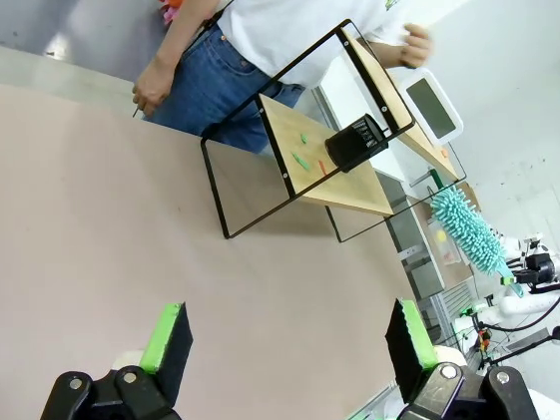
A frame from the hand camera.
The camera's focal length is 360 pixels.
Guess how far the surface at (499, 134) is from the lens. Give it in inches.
~125.7 in
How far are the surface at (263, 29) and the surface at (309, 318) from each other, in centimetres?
~58.2 cm
